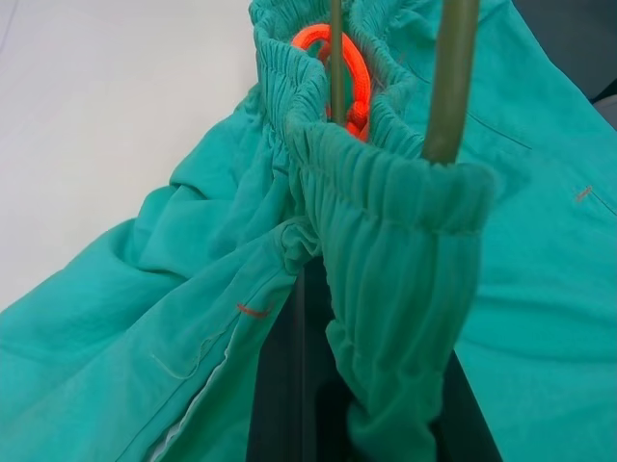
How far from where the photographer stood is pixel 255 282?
0.091 meters

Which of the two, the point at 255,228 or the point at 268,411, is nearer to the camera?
the point at 268,411

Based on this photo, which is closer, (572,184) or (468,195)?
(468,195)

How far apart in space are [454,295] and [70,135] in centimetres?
29.9

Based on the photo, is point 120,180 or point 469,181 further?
point 120,180

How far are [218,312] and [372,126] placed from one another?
57mm

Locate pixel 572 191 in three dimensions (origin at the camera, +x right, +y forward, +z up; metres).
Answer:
(0.111, 0.159, 0.018)

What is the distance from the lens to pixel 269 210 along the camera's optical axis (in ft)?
0.376

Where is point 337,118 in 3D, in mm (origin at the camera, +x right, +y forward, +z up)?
(7, 89, 27)

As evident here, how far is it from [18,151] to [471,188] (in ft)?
1.059

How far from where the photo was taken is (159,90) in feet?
0.915

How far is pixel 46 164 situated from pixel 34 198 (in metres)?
0.029

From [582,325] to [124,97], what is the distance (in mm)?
310

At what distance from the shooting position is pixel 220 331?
3.59 inches

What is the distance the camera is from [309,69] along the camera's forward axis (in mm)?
91

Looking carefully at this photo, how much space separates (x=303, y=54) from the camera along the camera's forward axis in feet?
0.314

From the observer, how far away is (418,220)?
0.058 meters

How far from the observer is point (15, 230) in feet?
0.779

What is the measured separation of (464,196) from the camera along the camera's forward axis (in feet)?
0.182

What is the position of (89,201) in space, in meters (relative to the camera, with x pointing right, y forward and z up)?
(-0.140, 0.240, 0.020)

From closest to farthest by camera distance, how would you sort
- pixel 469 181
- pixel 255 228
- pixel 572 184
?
pixel 469 181 → pixel 255 228 → pixel 572 184

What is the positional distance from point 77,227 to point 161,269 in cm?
14.8

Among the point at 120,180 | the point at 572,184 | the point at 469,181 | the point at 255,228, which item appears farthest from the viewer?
the point at 120,180
